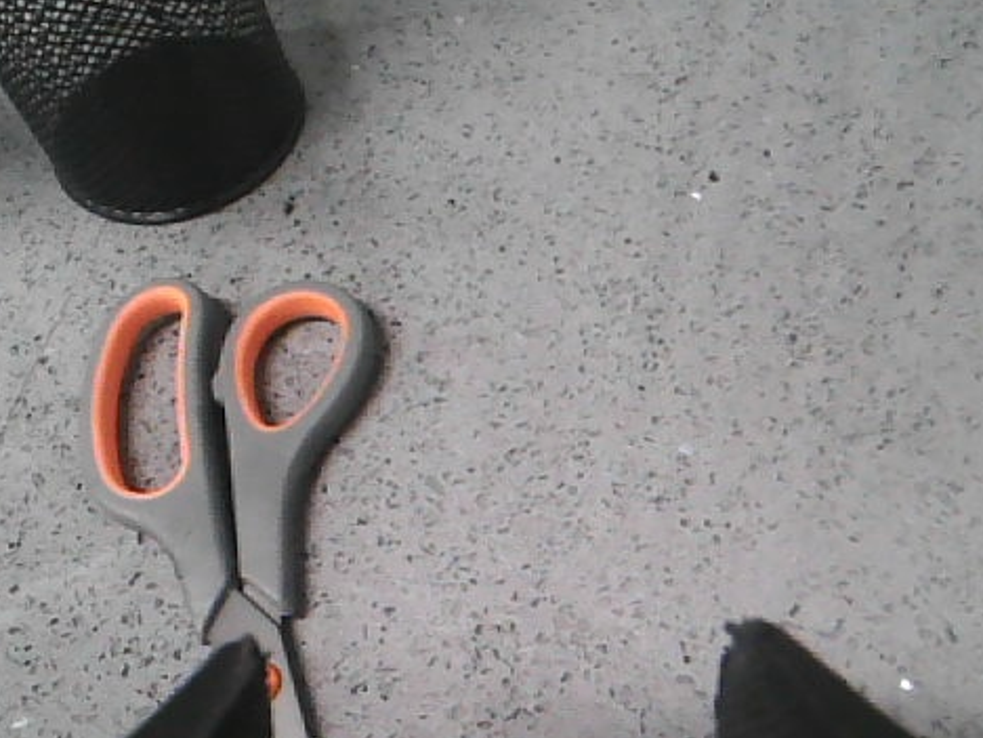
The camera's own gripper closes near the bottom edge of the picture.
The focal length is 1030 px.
### how far from the scissors are the gripper tips right now
Round it. Answer in a sentence.
The gap is 15 cm.

